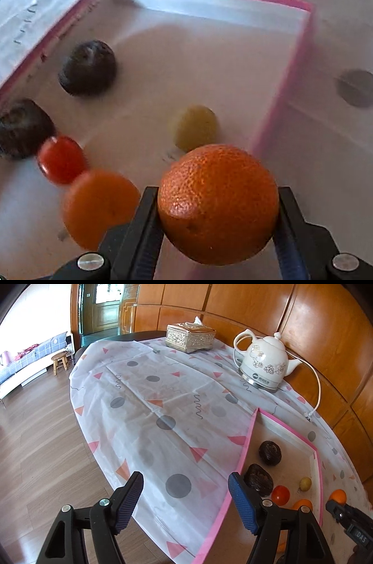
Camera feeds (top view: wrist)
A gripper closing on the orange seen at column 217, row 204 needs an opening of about 3.7 cm.
